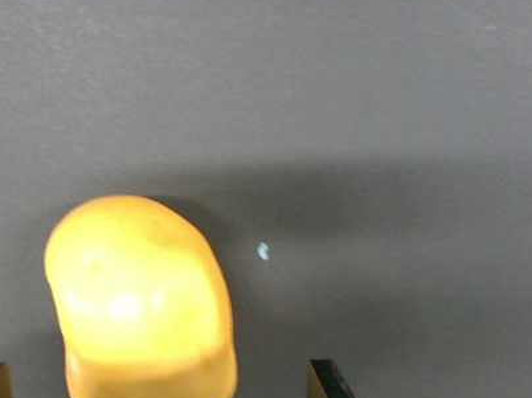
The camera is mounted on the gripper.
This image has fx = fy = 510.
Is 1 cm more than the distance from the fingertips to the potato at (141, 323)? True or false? False
